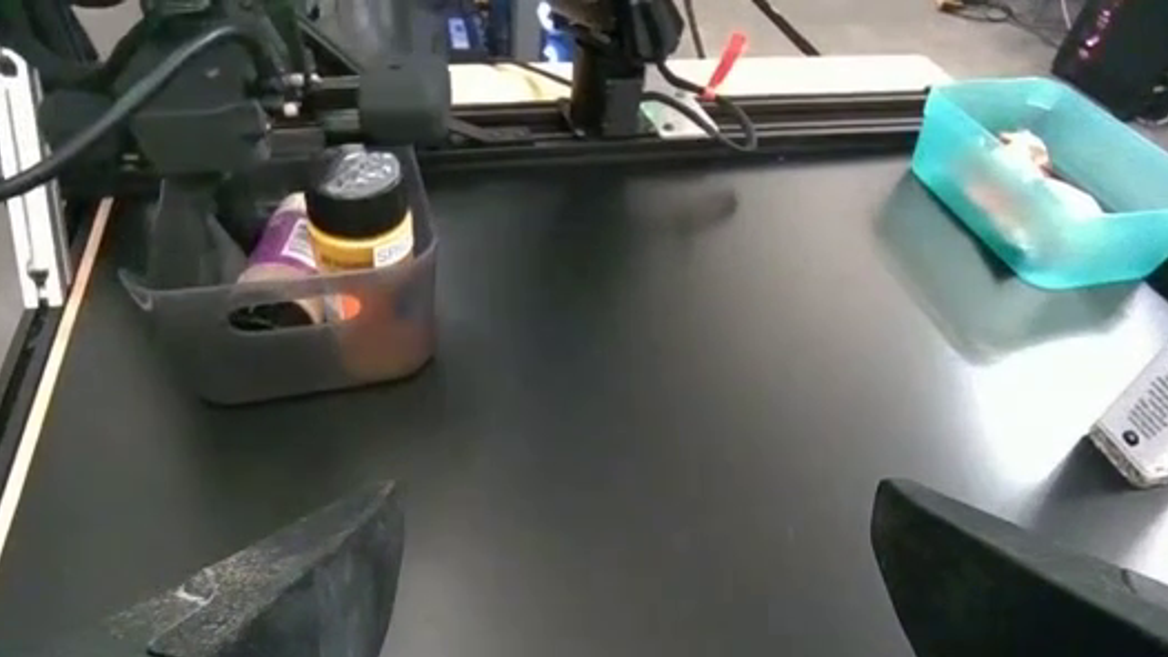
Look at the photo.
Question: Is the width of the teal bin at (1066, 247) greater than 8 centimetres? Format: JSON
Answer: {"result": true}

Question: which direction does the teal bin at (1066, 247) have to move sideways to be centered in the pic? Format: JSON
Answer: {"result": "left"}

